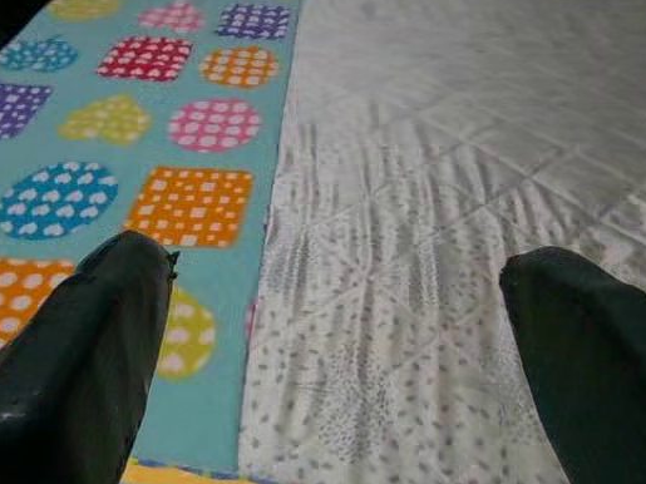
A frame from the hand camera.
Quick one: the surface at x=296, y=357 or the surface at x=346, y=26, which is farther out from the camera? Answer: The surface at x=346, y=26.
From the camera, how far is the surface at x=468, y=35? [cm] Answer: About 94.8 centimeters.
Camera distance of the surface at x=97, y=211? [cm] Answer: About 57.9 centimeters.
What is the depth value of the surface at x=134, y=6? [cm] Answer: About 93.9 centimeters.
